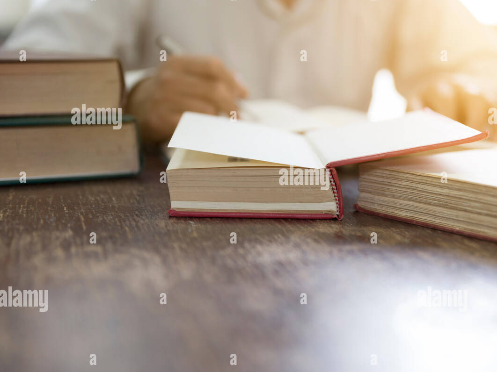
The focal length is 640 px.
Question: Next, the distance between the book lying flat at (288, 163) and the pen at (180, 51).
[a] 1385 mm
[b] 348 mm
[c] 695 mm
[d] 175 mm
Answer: [b] 348 mm

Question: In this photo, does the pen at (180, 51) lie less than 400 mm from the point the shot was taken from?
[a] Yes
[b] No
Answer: [b] No

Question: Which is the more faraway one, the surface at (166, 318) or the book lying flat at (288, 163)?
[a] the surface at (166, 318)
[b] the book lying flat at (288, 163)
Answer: [b] the book lying flat at (288, 163)

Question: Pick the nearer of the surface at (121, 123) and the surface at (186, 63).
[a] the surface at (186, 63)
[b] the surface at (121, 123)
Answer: [b] the surface at (121, 123)

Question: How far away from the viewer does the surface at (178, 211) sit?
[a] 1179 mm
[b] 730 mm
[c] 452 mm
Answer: [c] 452 mm

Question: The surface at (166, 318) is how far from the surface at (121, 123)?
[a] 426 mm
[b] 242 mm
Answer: [b] 242 mm

